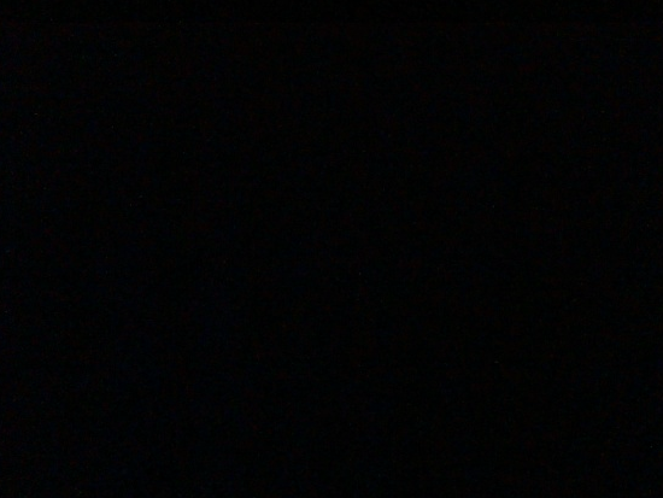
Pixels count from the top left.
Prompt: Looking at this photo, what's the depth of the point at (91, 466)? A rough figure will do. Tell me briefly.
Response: It's about 0.03 m away.

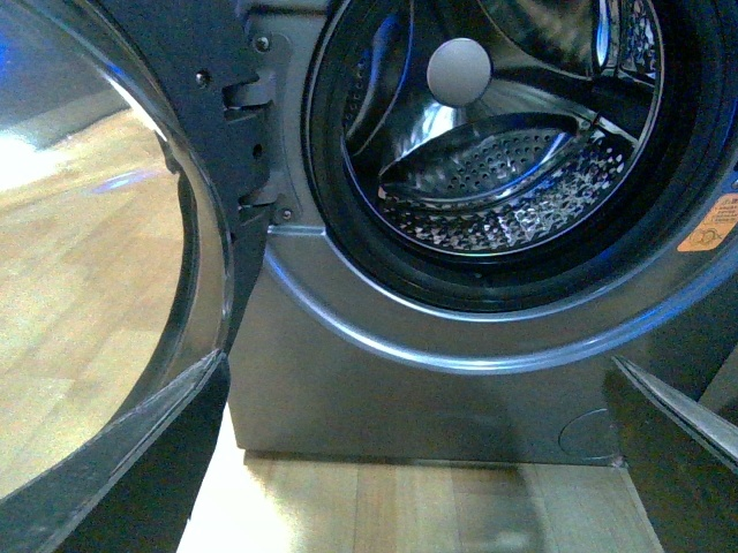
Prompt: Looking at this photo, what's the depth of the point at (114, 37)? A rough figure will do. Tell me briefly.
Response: It's about 0.23 m away.

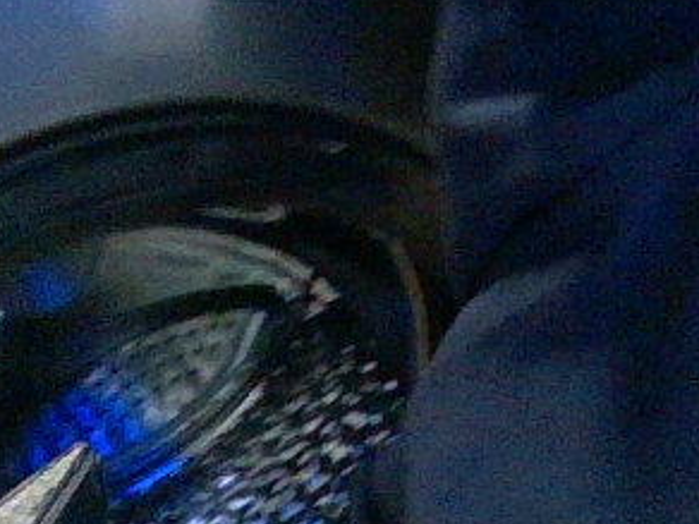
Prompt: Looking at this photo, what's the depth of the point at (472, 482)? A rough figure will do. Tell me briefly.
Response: It's about 0.26 m away.

